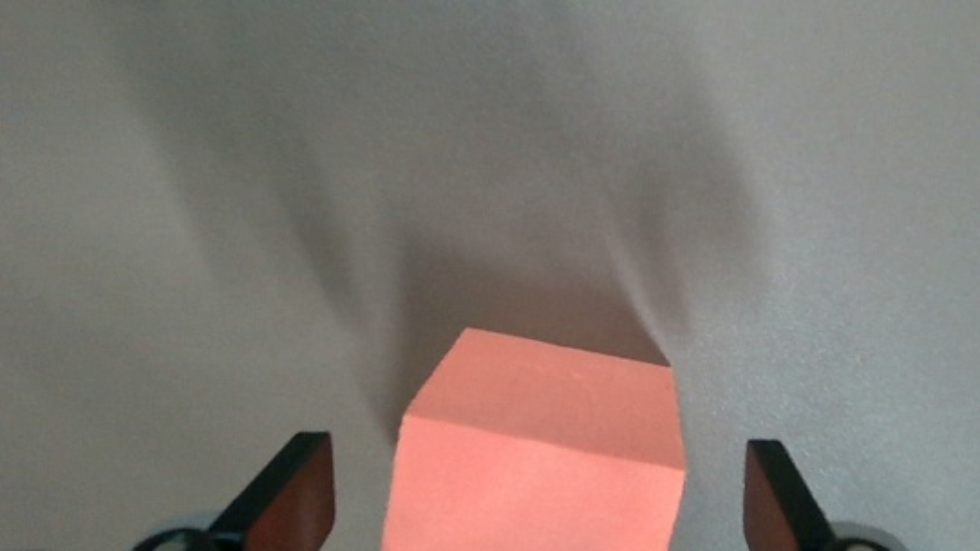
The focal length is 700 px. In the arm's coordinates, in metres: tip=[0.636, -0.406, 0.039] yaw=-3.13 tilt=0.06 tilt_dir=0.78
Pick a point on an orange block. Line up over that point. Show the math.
Orange block: at (534, 492)
Going straight down, the gripper lands at: (540, 474)
Gap right in the picture ≈ 0.000 m
Gap up in the picture ≈ 0.004 m
Picture right, in the arm's axes = (cos(yaw), sin(yaw)) = (cos(-3.13), sin(-3.13)) = (-1.000, -0.012)
Picture up, in the arm's axes = (-sin(yaw), cos(yaw)) = (0.012, -1.000)
Move = gap right × picture right + gap up × picture up = 0.000 × (-1.000, -0.012) + 0.004 × (0.012, -1.000) = (0.000, -0.004) m
Goal = tip + move = (0.636, -0.406) + (0.000, -0.004) = (0.636, -0.410) m
Length of the move = √(0.000² + (-0.004)²) = 0.004 m
Lined up already (within 0.02 m)? 0.004 < 0.02, so yes
